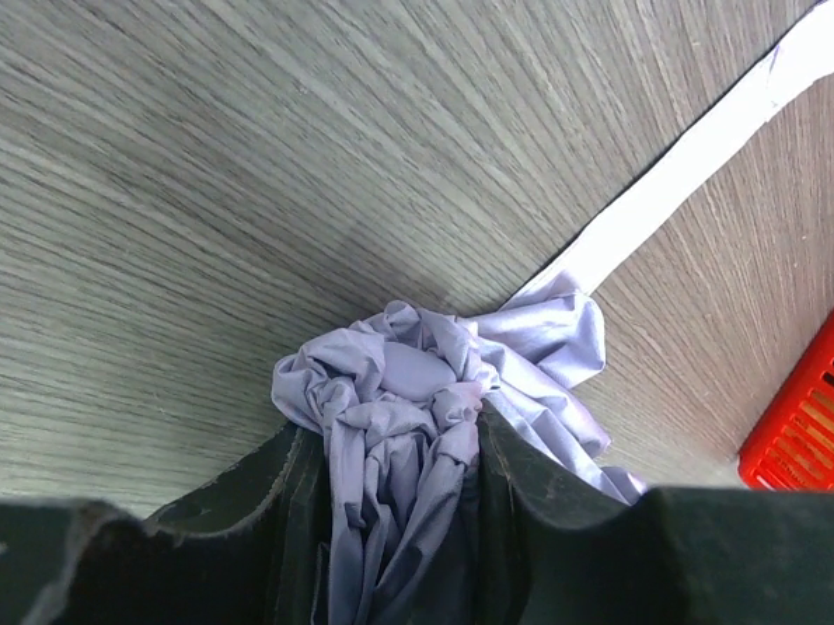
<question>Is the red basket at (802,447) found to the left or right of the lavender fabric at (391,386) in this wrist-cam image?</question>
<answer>right</answer>
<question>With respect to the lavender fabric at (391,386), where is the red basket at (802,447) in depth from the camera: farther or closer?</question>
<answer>farther</answer>
